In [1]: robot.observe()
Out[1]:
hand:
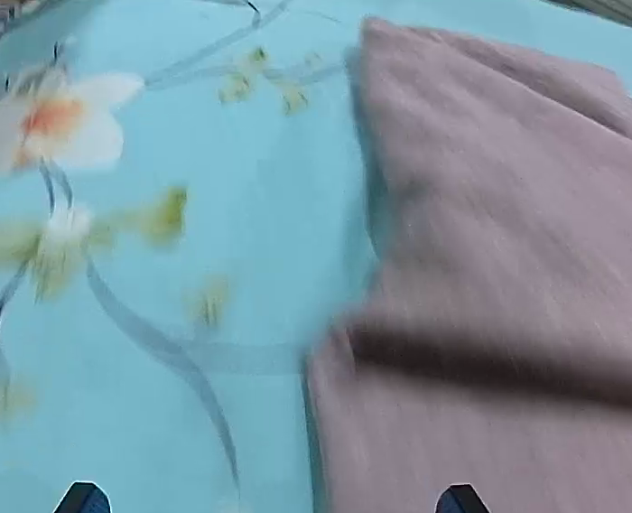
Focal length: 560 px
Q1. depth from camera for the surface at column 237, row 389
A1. 15.5cm.

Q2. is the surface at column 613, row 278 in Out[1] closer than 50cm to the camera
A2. Yes.

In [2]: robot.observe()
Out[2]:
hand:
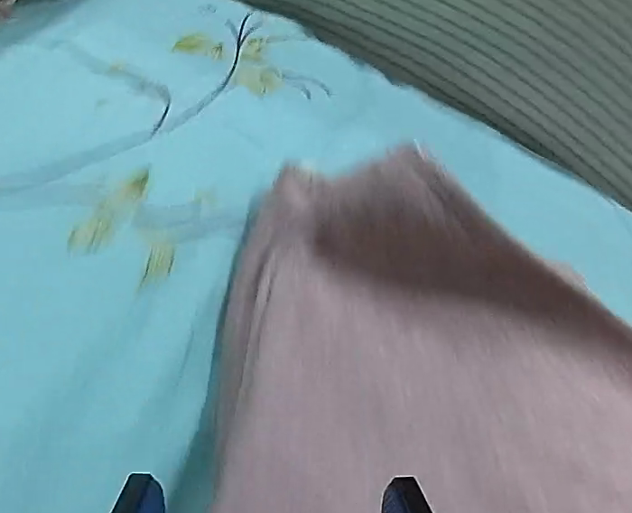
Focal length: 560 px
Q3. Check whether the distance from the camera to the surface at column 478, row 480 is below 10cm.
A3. No.

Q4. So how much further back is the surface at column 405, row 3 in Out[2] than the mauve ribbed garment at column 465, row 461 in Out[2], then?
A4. 18.3cm.

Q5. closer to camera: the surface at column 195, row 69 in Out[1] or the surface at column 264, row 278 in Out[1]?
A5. The surface at column 264, row 278 in Out[1].

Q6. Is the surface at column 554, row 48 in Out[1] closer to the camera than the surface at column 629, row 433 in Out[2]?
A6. No.

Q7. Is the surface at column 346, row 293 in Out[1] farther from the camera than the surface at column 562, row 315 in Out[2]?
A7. No.

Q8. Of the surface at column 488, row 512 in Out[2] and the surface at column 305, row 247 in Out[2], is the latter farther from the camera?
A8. Yes.

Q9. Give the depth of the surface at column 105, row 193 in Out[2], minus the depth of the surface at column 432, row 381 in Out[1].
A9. 4.9cm.

